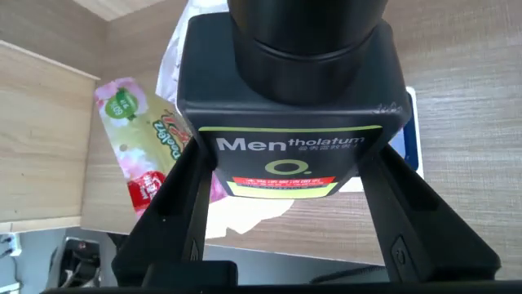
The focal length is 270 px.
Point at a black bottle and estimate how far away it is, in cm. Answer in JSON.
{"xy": [294, 102], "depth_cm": 6.8}
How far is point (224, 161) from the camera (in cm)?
10.0
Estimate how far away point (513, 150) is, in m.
0.262
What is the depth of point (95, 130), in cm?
51.9
